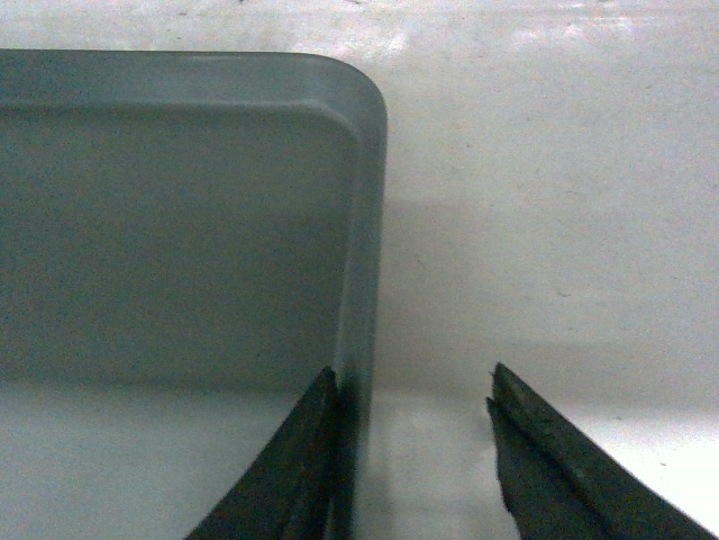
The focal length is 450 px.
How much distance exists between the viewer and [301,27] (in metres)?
0.19

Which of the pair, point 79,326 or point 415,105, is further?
point 415,105

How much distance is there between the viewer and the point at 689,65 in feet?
0.56

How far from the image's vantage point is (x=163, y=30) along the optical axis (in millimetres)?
197

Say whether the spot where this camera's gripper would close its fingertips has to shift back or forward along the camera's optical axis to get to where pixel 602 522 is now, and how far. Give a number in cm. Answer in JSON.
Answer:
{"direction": "back", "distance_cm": 3.9}

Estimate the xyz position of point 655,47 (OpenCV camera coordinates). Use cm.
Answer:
(11.4, -9.1, 17.7)

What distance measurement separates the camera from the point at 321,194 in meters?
0.14

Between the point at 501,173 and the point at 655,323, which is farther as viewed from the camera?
the point at 501,173

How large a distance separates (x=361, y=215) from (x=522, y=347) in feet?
0.19

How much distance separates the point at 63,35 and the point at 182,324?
17.2 cm

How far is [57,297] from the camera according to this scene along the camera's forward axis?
4.75 inches

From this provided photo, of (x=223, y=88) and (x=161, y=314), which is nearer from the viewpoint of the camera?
(x=161, y=314)

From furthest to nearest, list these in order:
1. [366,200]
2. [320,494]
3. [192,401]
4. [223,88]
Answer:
1. [223,88]
2. [366,200]
3. [192,401]
4. [320,494]

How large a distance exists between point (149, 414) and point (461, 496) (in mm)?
71

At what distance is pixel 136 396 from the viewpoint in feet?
0.34

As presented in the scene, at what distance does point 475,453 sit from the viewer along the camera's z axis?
97mm

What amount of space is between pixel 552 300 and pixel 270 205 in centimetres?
8.5

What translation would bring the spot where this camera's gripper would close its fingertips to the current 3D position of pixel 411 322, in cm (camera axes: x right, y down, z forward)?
(0.2, -1.1, 1.4)

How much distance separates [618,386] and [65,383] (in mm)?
131

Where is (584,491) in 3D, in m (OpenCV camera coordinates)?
(0.032, 0.031, 0.065)

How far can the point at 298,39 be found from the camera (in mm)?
189

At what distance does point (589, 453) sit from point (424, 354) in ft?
0.15

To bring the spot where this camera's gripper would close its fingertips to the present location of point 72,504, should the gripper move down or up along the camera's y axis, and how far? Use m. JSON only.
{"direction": "down", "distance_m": 0.023}

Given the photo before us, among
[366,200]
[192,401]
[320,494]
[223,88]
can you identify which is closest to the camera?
[320,494]

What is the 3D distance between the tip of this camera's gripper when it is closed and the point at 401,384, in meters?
0.005

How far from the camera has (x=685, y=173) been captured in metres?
0.14

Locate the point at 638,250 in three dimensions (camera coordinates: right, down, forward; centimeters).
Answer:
(7.7, -0.8, 12.7)
